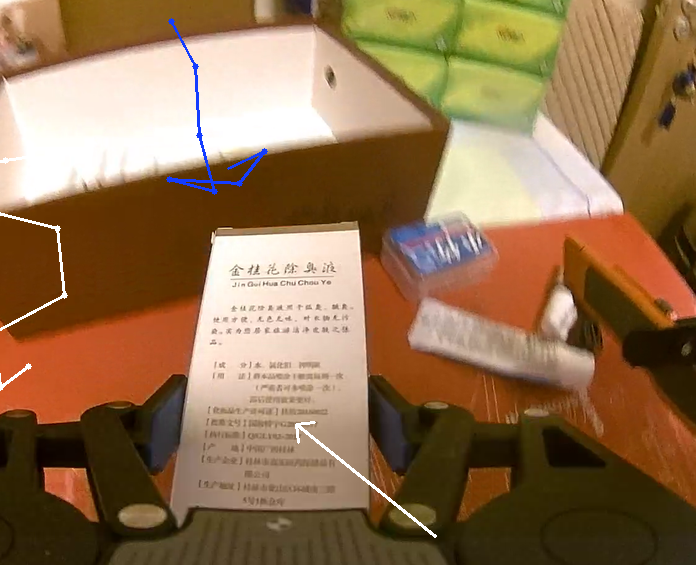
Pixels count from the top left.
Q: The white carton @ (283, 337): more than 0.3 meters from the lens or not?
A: no
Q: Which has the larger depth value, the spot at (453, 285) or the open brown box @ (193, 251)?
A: the spot at (453, 285)
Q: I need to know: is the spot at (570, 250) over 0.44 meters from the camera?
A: no
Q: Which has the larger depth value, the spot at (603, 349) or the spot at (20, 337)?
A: the spot at (603, 349)
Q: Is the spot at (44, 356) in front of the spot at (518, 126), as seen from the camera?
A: yes
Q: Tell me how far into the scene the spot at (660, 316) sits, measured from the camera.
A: 0.20 meters
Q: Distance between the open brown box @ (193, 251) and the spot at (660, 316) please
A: 0.28 meters
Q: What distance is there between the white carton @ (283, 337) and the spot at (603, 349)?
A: 0.31 meters
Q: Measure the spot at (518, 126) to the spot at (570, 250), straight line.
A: 0.36 meters
